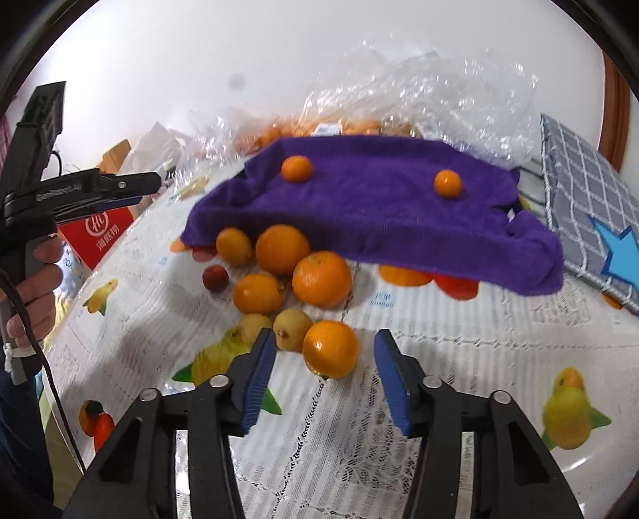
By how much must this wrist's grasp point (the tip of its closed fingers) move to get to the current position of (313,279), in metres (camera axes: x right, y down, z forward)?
(-0.008, -0.031, 0.032)

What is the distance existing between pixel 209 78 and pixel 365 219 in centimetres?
62.7

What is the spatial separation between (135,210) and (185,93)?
413 millimetres

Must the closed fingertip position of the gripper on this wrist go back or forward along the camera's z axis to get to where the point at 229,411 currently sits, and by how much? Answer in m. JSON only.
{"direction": "back", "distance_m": 0.065}

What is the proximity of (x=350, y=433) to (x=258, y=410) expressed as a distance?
6.7cm

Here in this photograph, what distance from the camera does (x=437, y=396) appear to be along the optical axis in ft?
0.217

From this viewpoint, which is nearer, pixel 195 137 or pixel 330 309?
pixel 330 309

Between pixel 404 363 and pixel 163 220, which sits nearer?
pixel 404 363

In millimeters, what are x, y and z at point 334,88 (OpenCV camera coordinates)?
(18, -348, 373)

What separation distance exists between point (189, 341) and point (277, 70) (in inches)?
21.97

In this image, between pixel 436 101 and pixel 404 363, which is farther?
pixel 436 101

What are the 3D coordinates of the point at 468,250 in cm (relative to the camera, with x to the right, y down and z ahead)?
(10.6, -1.6, 15.9)

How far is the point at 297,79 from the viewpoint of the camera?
41.6cm

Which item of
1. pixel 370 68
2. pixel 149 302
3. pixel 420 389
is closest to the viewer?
pixel 420 389

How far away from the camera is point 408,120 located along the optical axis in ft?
1.059

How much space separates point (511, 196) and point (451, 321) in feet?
0.504

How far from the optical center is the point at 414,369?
0.083m

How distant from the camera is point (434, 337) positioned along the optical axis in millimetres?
147

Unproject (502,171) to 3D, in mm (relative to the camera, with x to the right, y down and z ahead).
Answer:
(209, -118, 215)

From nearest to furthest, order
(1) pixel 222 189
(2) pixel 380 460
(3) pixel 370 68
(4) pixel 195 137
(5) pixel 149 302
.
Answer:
1. (2) pixel 380 460
2. (5) pixel 149 302
3. (1) pixel 222 189
4. (3) pixel 370 68
5. (4) pixel 195 137

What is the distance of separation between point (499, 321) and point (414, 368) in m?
0.110

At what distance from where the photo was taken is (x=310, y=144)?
0.342 metres

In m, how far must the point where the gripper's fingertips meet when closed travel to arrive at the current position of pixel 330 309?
0.049

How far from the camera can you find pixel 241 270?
217mm

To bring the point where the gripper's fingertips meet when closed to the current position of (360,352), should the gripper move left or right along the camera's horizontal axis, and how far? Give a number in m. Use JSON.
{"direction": "right", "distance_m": 0.022}

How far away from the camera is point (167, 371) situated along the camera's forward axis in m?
0.152

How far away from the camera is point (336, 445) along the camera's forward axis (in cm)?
11.1
